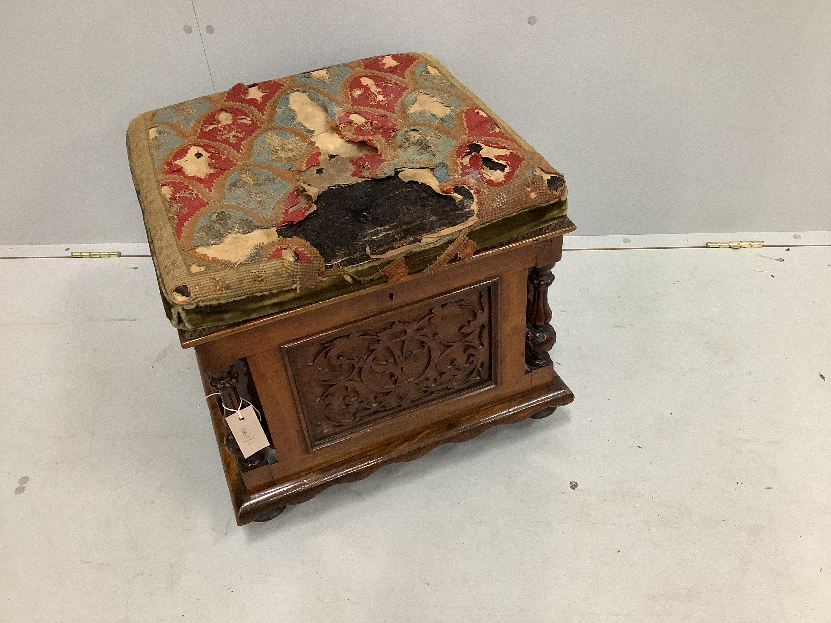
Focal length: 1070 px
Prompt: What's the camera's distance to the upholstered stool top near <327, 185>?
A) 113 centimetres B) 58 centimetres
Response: A

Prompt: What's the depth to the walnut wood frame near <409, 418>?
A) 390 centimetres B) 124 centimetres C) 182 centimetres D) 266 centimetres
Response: B

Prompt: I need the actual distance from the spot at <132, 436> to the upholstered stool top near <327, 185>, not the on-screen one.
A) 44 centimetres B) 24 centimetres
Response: A

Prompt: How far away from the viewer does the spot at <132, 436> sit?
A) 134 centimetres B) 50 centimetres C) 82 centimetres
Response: A

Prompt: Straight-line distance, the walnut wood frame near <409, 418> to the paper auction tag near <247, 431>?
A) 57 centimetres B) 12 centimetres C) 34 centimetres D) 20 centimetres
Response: D

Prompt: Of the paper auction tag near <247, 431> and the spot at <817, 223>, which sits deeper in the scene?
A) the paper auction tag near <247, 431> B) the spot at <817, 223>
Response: B

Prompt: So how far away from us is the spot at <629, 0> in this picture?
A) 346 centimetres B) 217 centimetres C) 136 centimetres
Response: C

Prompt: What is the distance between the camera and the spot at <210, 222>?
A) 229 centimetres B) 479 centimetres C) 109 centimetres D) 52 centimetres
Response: C

